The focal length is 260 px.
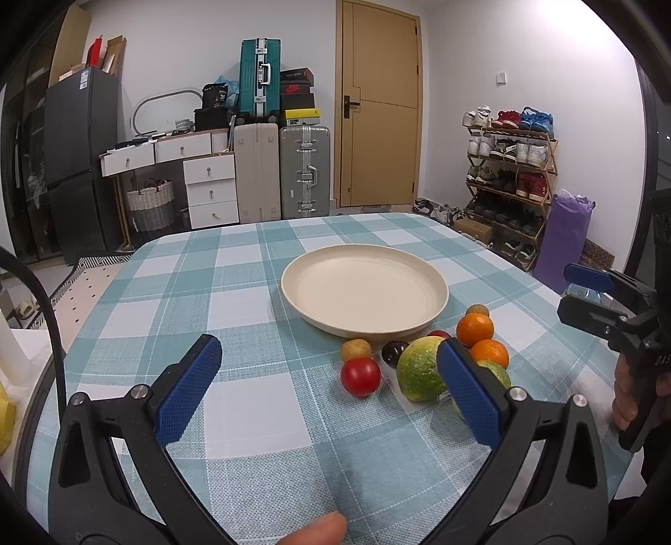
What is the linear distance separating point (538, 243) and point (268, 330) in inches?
71.18

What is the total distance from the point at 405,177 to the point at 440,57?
177.4 centimetres

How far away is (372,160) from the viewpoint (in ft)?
9.617

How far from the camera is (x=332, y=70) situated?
228.2 cm

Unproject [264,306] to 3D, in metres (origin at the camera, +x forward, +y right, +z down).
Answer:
(0.293, -0.075, 0.051)

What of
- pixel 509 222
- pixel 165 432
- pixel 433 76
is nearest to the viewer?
pixel 165 432

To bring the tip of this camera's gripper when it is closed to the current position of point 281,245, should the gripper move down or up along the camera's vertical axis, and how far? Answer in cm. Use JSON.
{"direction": "up", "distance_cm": 6.8}

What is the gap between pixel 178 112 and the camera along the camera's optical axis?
1.858 m

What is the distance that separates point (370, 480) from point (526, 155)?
189.8 centimetres

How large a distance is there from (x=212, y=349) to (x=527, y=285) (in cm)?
44.3

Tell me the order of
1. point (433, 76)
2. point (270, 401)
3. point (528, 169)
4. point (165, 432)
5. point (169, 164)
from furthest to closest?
1. point (433, 76)
2. point (169, 164)
3. point (528, 169)
4. point (270, 401)
5. point (165, 432)

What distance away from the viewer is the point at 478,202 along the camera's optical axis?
198.9cm

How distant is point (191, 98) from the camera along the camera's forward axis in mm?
1837

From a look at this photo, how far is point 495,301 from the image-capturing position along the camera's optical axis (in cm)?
29.7

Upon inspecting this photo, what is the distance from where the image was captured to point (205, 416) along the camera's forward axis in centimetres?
15.5

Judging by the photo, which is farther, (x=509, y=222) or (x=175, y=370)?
(x=509, y=222)

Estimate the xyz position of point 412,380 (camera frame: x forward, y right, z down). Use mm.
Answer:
(162, 59, 83)

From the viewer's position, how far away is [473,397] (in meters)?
0.068

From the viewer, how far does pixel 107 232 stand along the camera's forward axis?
5.593 feet

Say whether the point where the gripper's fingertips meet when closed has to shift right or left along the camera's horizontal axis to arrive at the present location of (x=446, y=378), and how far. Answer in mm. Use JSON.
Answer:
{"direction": "right", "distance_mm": 49}

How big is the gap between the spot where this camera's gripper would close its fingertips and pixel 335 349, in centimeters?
11.2

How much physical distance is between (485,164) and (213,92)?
2.337m

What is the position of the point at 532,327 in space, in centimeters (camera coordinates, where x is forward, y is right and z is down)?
(24.1, 25.5, 8.0)

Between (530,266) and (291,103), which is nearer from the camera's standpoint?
(530,266)

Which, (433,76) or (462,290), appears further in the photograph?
(433,76)

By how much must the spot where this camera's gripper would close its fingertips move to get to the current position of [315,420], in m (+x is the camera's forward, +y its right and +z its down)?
(0.032, -0.009, 0.080)

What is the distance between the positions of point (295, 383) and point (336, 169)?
2905mm
